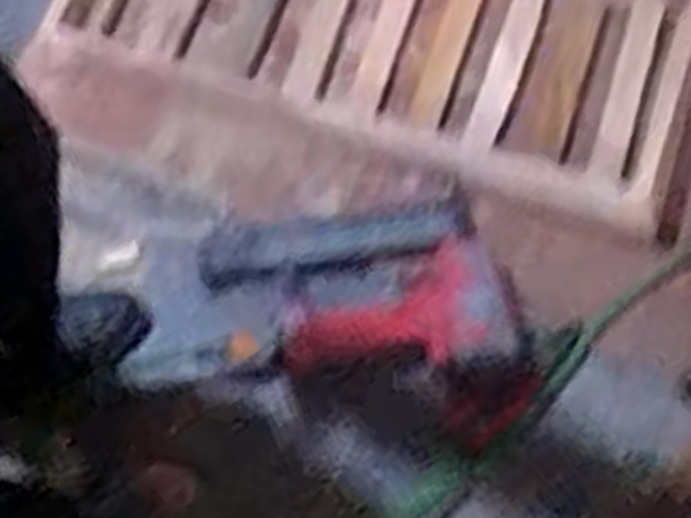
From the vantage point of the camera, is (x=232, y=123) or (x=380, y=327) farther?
(x=232, y=123)

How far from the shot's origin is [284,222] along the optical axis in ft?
4.359

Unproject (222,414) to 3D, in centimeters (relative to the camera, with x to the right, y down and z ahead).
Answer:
(-13.1, 16.6, 126.3)

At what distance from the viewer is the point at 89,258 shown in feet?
4.372

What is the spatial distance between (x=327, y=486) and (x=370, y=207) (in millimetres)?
311

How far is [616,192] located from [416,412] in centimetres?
34.0

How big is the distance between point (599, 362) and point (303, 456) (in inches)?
13.10

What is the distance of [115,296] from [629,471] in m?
0.591

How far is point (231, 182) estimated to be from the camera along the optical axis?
4.453 feet

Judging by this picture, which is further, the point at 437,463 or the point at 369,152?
the point at 369,152

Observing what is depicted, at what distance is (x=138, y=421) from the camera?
1.261 m

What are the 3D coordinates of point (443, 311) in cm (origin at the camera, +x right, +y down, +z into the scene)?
(10.3, 5.6, 124.7)

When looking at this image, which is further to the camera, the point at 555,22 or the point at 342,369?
the point at 555,22

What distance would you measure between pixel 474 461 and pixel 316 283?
10.19 inches

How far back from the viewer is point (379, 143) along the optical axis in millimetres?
1364

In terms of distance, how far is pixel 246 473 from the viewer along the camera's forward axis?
1.240 m

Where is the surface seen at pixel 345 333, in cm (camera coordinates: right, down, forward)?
(0.0, 8.1, 126.9)

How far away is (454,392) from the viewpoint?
1.235m

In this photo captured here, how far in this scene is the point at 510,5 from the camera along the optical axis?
4.795ft

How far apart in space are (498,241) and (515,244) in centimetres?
1.9

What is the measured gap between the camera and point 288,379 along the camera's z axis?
126.8cm
